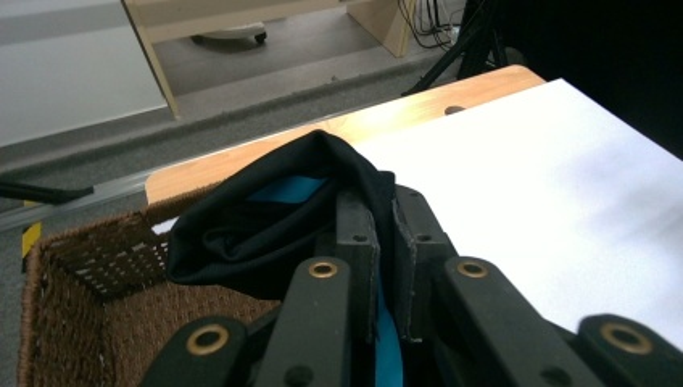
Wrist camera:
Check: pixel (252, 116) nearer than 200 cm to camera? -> yes
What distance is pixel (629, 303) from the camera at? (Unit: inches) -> 16.5 in
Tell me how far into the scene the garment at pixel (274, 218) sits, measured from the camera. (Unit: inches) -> 5.0 in
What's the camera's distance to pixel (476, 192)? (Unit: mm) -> 517 mm
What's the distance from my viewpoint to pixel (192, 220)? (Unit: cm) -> 12.1 cm
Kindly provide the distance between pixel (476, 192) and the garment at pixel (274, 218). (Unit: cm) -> 44.8 cm
